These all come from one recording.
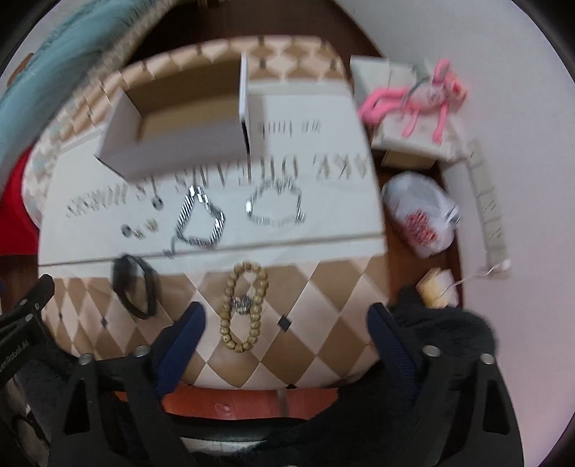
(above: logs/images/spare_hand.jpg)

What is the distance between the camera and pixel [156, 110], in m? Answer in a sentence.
It's about 0.248 meters away.
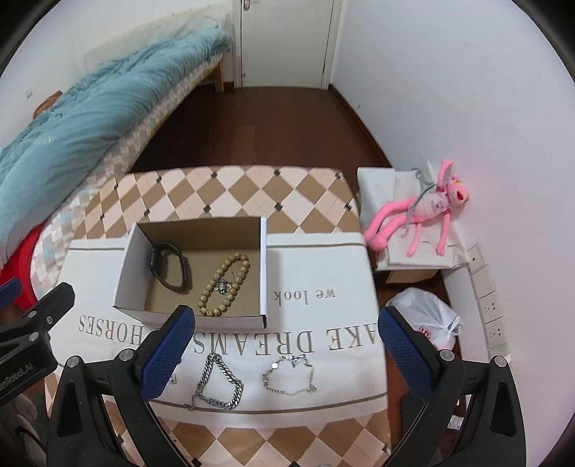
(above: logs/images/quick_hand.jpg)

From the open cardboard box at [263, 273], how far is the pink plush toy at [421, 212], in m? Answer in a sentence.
That's roughly 0.678 meters.
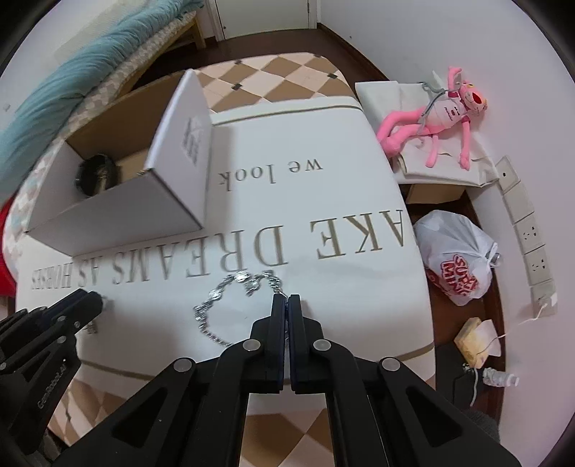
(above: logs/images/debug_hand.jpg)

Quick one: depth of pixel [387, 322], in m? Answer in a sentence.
The depth is 0.124 meters.
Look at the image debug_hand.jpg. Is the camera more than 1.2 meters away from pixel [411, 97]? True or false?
False.
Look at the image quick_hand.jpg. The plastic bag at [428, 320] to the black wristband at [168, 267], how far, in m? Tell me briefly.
Roughly 0.701 meters.
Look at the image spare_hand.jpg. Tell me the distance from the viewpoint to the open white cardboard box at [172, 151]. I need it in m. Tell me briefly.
0.204 meters.
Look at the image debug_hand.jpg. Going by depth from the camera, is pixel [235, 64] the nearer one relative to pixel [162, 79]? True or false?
False.
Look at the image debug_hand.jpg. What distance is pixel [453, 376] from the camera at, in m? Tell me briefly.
Roughly 0.425 meters.
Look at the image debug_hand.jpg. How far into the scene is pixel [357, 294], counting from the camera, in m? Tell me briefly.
Estimated at 0.132 meters.
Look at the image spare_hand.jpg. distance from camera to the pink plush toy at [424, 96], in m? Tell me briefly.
Approximately 0.505 meters.
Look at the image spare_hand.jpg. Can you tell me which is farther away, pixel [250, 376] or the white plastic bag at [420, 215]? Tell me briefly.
Probably the white plastic bag at [420, 215].
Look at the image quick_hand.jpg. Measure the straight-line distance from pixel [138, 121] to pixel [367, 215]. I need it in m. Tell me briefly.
Around 0.846 meters.
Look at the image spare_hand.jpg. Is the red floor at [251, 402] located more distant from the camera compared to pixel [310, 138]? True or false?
True.
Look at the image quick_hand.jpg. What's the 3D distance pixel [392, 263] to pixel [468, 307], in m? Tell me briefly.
Looks like 0.369 meters.
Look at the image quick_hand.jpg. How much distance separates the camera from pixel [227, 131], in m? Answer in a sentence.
The depth is 1.278 meters.
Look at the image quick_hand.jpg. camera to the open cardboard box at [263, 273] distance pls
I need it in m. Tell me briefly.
0.225 meters, roughly.
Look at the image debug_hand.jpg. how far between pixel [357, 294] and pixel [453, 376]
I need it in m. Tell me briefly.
Best guess: 0.647 meters.
